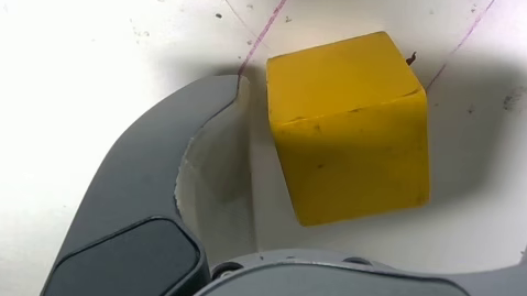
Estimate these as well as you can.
Give me the width of the yellow cube located at x=348, y=125, please.
4.0 cm.
depth from camera for the yellow cube located at x=348, y=125
11.3 cm.
